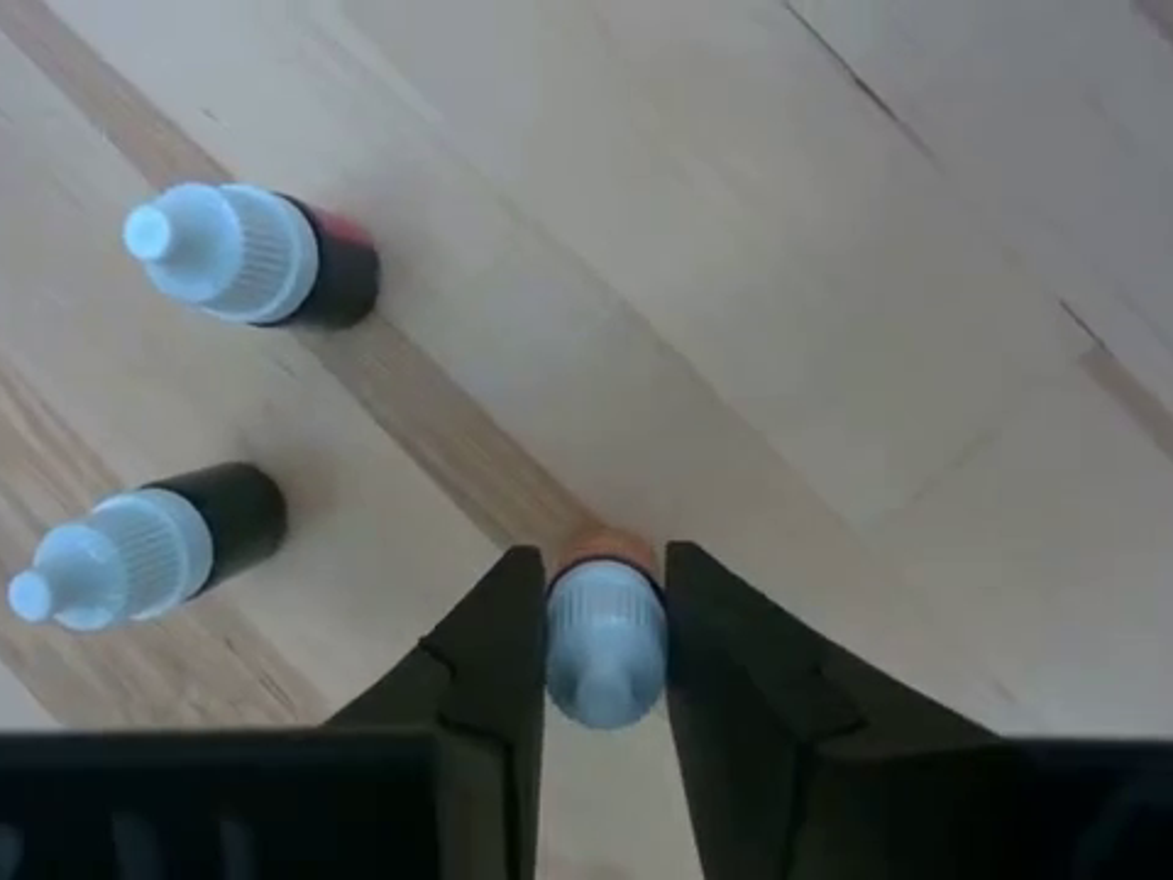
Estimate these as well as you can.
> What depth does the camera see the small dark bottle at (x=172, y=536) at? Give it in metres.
0.111 m
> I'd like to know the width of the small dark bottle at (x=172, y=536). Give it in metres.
0.017 m
